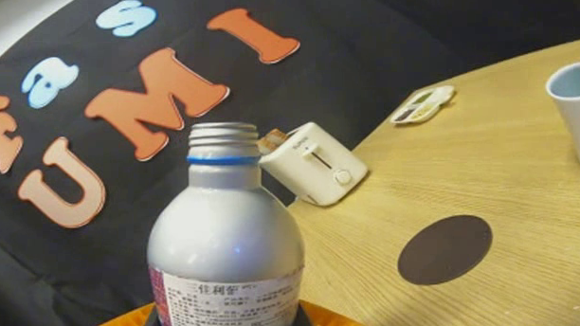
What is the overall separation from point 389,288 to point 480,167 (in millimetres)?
197

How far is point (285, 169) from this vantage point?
1.975 feet

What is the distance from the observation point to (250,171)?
110 millimetres

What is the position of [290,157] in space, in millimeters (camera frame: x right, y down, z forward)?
(2, -12, 591)

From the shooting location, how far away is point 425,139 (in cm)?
51.7

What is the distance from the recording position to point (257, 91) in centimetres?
94.6

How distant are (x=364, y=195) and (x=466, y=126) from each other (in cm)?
22.5

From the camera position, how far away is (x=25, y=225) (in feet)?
2.64

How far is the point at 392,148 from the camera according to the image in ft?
2.00

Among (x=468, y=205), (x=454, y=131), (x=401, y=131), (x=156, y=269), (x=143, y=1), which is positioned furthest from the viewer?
(x=143, y=1)

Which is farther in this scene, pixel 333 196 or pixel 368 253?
pixel 333 196

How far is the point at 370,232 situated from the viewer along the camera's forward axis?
0.41 metres

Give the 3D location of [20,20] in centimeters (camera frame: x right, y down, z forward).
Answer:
(-115.4, -84.6, 87.7)

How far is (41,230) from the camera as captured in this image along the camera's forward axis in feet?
2.70

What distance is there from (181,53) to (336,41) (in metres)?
0.51

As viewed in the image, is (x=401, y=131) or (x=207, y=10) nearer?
(x=401, y=131)

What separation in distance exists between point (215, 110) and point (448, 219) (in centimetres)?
78.2
